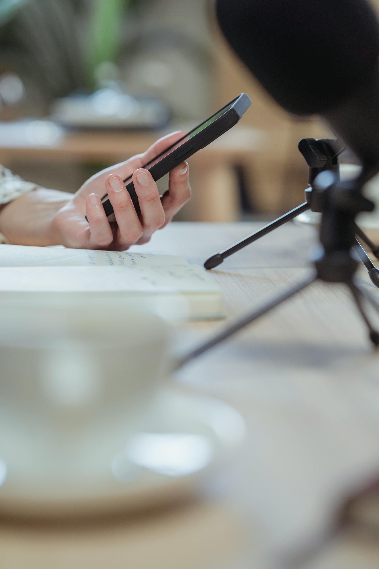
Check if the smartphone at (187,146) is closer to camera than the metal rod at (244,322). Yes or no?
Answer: no
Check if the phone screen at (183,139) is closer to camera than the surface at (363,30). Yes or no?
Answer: no
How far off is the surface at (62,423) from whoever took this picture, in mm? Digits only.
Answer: 343
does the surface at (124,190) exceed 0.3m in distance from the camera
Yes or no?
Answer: yes
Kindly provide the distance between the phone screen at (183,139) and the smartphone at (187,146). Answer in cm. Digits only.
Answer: 4.9
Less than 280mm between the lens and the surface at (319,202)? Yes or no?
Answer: no
